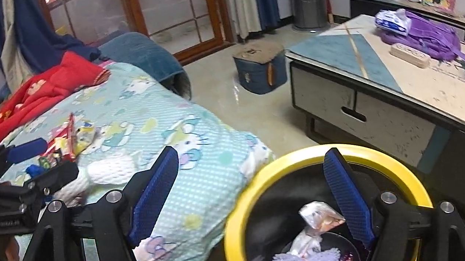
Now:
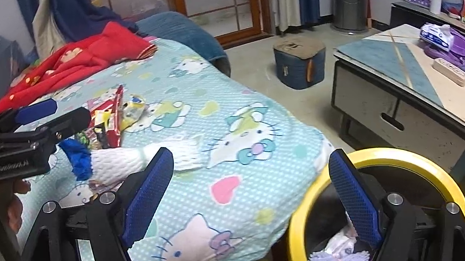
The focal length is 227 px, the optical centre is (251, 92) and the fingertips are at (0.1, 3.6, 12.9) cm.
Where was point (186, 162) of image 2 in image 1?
[123, 176]
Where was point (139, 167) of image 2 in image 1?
[86, 184]
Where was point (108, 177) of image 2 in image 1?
[63, 195]
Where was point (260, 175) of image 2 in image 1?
[185, 184]
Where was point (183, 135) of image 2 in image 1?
[122, 152]
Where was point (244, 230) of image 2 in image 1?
[175, 235]
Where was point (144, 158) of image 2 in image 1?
[88, 175]
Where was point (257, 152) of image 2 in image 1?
[184, 162]
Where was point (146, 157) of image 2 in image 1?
[89, 175]
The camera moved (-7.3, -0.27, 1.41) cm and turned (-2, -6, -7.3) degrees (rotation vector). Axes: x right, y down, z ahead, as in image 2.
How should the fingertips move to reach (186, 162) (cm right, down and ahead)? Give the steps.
Same point in image 1: (123, 176)
Lens distortion: too large to triangulate
Depth ≈ 24.9 cm
Right of the camera ≈ -7.5 cm
Down from the camera ≈ 8.2 cm
From the fingertips = (right, down, depth) - fingertips = (-7.5, 8.2, 24.9) - (0.1, 3.6, 12.9) = (-7.6, 4.6, 12.0) cm
Between the fingers? no
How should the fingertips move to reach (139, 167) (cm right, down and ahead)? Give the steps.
Same point in image 1: (86, 184)
Lens distortion: too large to triangulate
Depth ≈ 22.7 cm
Right of the camera ≈ -12.7 cm
Down from the camera ≈ 8.5 cm
From the fingertips = (right, down, depth) - fingertips = (-12.7, 8.5, 22.7) - (0.1, 3.6, 12.9) = (-12.8, 4.9, 9.8) cm
Between the fingers? no
